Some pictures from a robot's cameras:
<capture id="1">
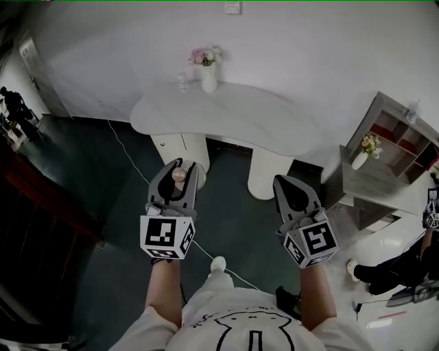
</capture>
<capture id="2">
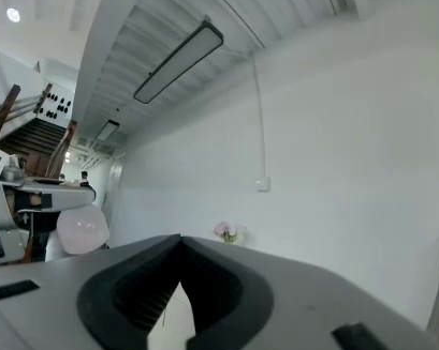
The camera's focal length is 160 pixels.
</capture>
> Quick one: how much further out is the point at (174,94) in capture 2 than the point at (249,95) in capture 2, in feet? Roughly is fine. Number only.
2
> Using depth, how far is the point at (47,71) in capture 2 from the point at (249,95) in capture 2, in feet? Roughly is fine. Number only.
20
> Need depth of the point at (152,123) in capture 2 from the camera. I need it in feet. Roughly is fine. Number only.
8
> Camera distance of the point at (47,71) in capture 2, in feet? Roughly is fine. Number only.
8
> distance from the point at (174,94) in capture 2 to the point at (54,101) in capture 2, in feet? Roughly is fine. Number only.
17
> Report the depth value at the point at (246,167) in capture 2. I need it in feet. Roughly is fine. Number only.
4
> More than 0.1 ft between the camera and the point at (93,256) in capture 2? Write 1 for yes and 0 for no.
1
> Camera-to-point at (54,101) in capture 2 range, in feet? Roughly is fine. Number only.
11
